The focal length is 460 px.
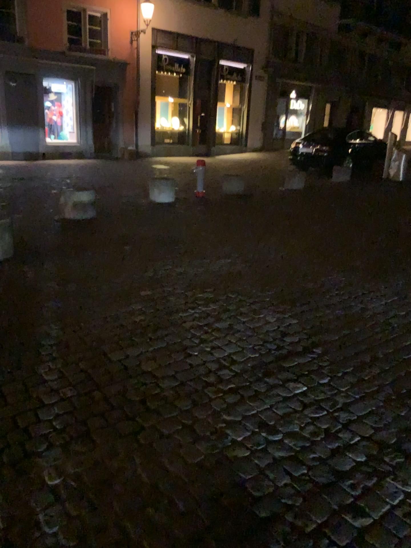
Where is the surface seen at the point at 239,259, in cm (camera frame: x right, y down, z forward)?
(35, -9, 457)

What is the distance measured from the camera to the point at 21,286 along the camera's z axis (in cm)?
371

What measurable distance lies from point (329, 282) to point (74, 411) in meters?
2.53

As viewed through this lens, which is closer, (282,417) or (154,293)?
(282,417)

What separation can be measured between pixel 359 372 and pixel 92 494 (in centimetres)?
157

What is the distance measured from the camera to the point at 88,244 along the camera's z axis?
16.1 ft

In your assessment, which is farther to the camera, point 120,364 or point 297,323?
point 297,323

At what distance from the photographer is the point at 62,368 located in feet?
8.28

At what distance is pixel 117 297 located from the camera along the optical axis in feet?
11.5

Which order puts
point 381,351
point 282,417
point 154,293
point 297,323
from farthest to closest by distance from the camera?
point 154,293 → point 297,323 → point 381,351 → point 282,417

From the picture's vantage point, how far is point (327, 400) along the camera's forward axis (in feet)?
7.55

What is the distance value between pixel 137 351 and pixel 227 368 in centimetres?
55

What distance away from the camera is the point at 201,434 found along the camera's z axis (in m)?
2.03

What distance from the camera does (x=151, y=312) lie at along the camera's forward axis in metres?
3.26

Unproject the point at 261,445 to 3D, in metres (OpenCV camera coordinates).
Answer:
(0.24, 0.76, 1.97)

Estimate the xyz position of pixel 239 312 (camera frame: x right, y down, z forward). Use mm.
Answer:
(253, 322, 3303)

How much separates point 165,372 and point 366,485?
1159 mm

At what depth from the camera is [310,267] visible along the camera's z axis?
14.3ft

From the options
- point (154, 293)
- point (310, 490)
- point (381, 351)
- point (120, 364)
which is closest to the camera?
point (310, 490)

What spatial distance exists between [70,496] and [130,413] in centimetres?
53

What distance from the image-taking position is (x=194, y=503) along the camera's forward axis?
65.7 inches

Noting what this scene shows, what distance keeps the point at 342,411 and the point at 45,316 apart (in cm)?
204
